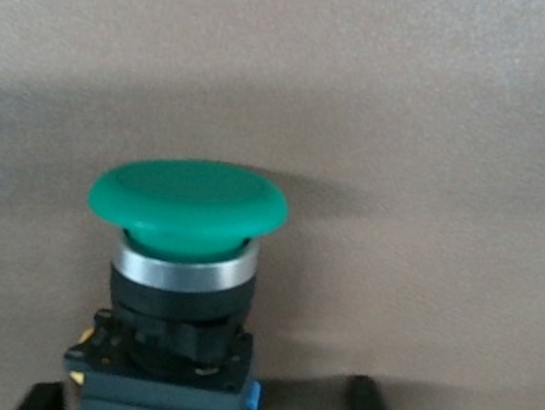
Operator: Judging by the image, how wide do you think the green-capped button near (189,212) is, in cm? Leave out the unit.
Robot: 3.6
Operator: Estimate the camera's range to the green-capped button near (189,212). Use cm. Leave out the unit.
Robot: 11.7
